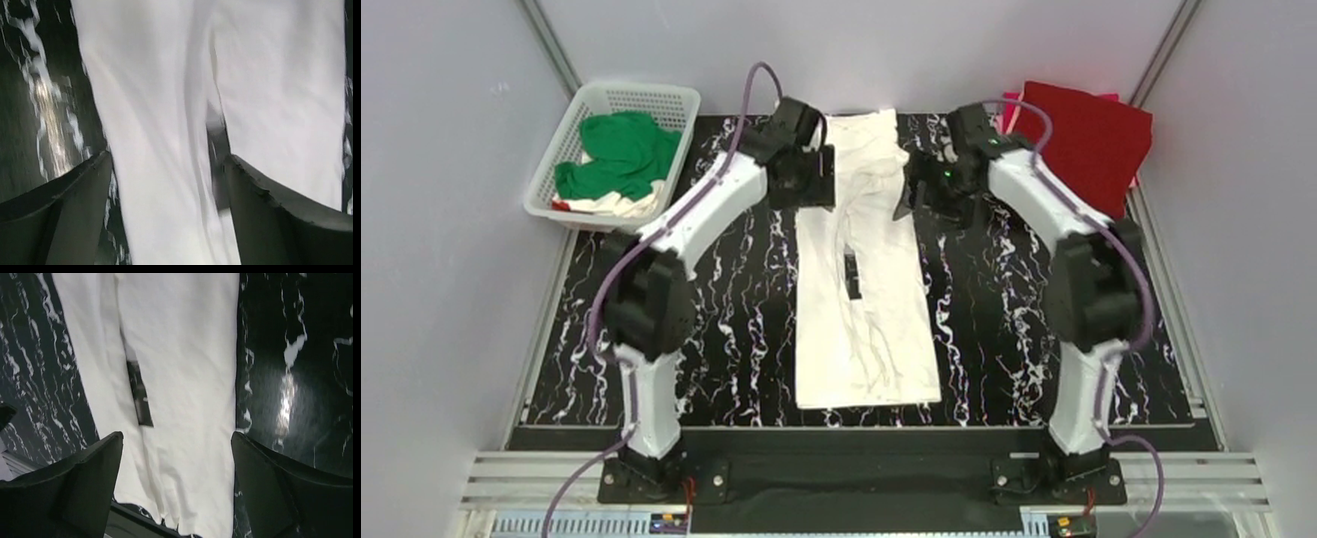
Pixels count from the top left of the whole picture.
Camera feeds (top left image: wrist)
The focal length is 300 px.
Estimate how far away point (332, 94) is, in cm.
28.8
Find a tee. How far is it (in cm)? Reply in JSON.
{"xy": [231, 49], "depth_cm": 25.6}
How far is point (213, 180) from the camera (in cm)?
29.5
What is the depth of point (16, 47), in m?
0.227
